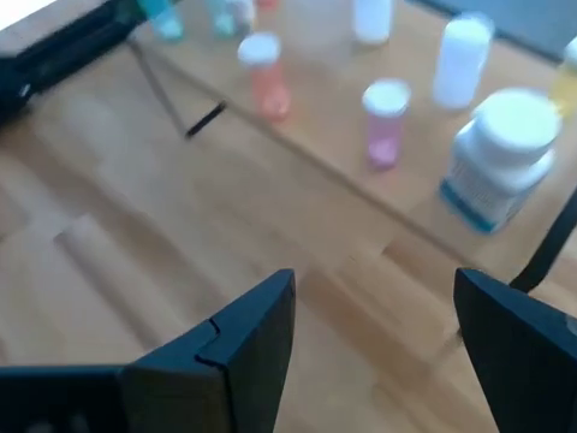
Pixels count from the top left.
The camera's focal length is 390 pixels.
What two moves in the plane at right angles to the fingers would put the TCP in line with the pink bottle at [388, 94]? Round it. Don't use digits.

right by two centimetres, up by four centimetres

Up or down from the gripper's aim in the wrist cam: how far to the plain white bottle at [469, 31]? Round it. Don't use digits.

up by eight centimetres

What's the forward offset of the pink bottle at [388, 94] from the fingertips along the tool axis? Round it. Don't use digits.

fifteen centimetres

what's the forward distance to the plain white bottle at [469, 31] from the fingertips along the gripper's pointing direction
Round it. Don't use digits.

nineteen centimetres

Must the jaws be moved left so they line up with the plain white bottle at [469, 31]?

no

